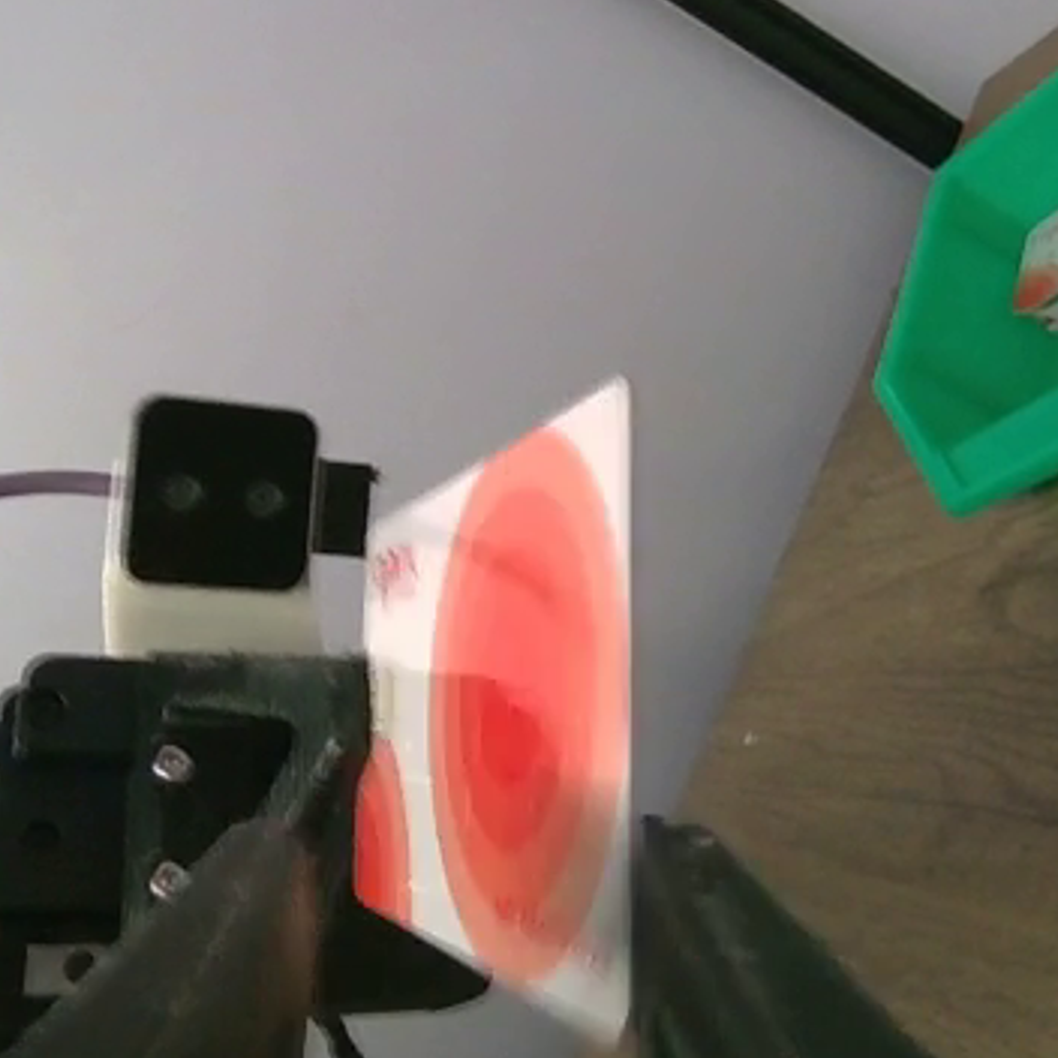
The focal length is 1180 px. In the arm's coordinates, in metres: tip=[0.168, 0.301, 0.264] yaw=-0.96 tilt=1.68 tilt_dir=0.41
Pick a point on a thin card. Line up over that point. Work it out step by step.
Thin card: pixel (491, 849)
Spot straight below the gripper: (593, 958)
Gap right in the image ≈ -0.007 m
Gap up in the image ≈ 0.025 m
Image right, in the arm's axes = (cos(yaw), sin(yaw)) = (cos(-0.96), sin(-0.96)) = (0.574, -0.819)
Image up, in the arm's axes = (-sin(yaw), cos(yaw)) = (0.819, 0.574)
Move = gap right × image right + gap up × image up = -0.007 × (0.574, -0.819) + 0.025 × (0.819, 0.574) = (0.016, 0.020) m
Target = tip + move = (0.168, 0.301) + (0.016, 0.020) = (0.184, 0.321) m
Distance to move = √(0.016² + 0.020²) = 0.026 m
Lined up before the move (within 0.02 m)? 0.026 ≥ 0.02, so no
